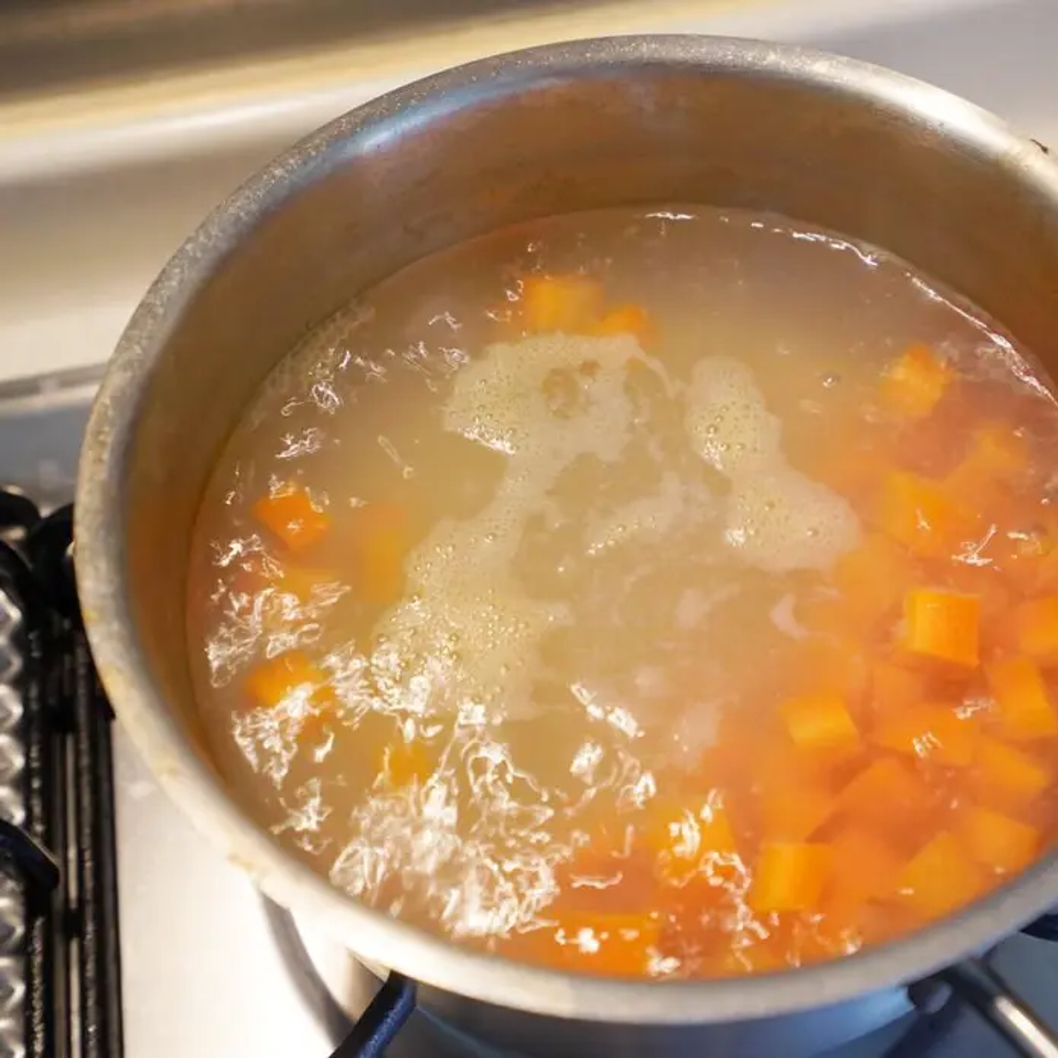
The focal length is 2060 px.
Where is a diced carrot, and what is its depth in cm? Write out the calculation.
Location: (930, 734)
Edges: (876, 726), (979, 740)
Apparent size = √((979 - 876)² + (740 - 726)²) = 104 px
Real size ≈ 1.9 cm
Depth = focal length × real size / apparent size = 2060 × 1.9 / 104 = 37.6 cm
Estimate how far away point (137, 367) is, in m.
0.341
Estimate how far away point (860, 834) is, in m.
0.355
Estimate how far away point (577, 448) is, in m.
0.400
